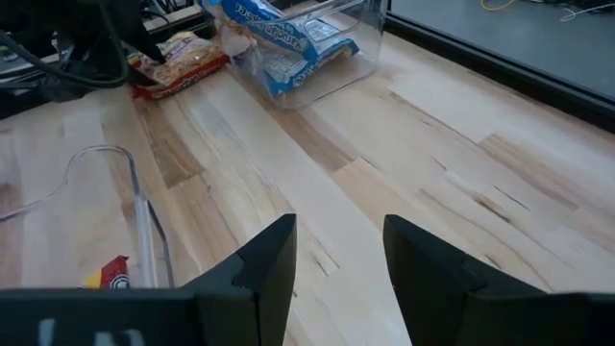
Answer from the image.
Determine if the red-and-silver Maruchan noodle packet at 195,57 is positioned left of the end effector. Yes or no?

yes

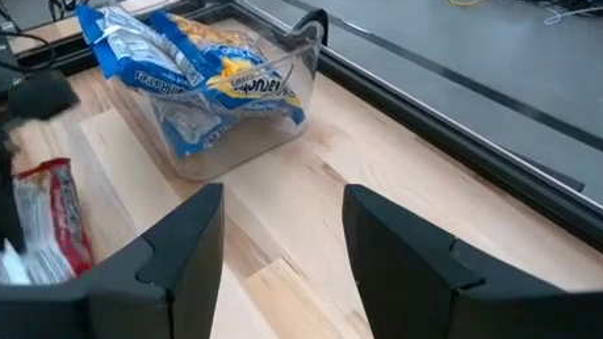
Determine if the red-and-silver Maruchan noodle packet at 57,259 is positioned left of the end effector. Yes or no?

yes

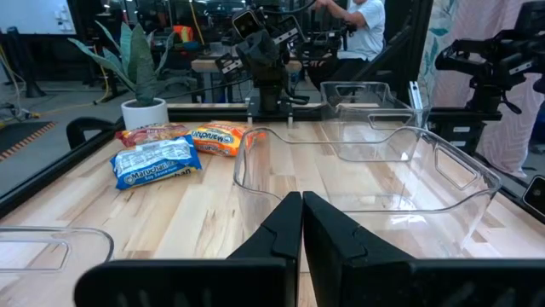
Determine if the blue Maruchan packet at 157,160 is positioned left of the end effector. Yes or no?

yes

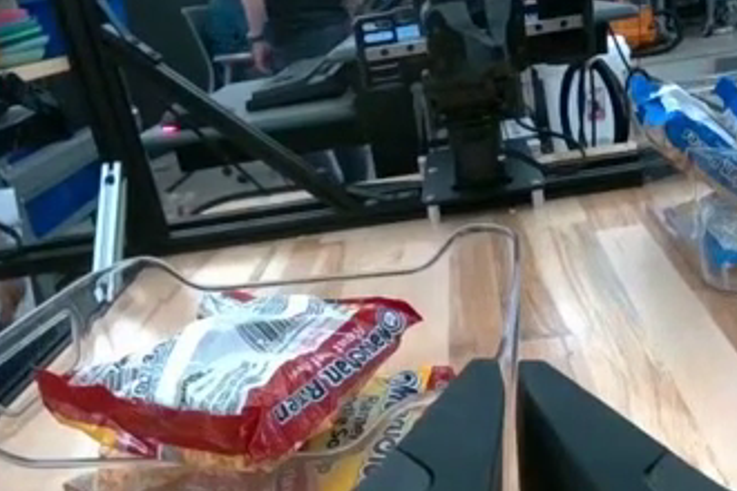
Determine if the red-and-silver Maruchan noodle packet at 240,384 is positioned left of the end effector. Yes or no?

yes

